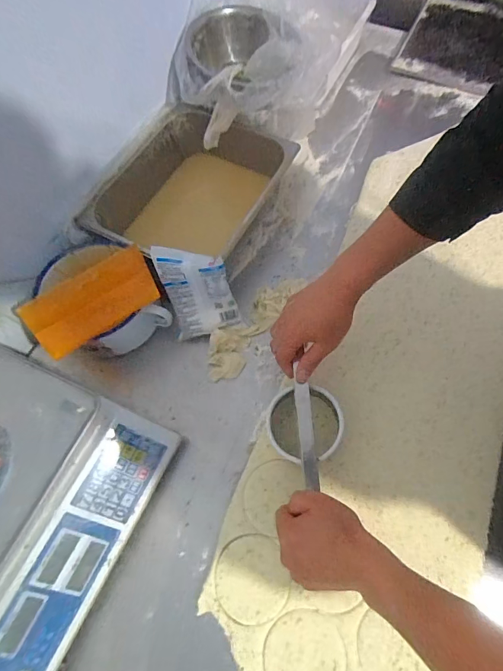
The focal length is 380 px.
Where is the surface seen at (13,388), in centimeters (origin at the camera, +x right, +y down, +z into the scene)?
(-30.6, 6.8, 52.1)

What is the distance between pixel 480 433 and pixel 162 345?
51.7 cm

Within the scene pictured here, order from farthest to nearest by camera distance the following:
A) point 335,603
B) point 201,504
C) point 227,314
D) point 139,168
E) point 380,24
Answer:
point 380,24
point 139,168
point 227,314
point 201,504
point 335,603

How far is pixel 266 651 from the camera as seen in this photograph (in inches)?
18.57

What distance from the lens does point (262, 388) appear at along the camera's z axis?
2.028 ft

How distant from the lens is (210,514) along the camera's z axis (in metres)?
0.548

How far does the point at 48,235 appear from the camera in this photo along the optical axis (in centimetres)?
63.3

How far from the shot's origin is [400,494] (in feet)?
1.719

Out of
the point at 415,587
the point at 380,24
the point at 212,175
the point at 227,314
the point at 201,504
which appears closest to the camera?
the point at 415,587

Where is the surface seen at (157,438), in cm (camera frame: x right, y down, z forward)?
(-12.9, 14.3, 54.4)

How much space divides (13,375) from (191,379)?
0.783 ft

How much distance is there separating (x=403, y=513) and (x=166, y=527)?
1.078 ft

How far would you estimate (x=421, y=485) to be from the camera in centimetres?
52.4

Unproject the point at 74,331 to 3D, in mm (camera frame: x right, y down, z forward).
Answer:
(-248, -6, 558)

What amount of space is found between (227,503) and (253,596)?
11.5 cm

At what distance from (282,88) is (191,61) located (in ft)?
0.575

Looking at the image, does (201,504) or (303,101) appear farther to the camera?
(303,101)

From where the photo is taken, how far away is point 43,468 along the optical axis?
1.580 ft

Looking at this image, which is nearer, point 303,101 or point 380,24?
point 303,101

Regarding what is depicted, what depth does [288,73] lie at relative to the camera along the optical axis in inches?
24.69

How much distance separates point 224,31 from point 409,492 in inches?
34.06

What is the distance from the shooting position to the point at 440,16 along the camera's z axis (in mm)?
935
